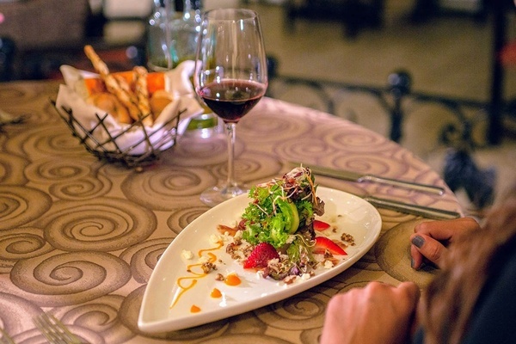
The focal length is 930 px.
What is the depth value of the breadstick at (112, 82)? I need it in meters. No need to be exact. 1.20
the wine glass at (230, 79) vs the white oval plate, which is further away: wine glass
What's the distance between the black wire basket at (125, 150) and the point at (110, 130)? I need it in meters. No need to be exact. 0.03
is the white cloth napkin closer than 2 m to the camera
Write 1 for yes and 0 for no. 1
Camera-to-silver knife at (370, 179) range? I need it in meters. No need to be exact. 1.17
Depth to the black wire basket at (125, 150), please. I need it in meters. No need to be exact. 1.16
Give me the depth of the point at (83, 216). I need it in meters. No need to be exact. 1.07
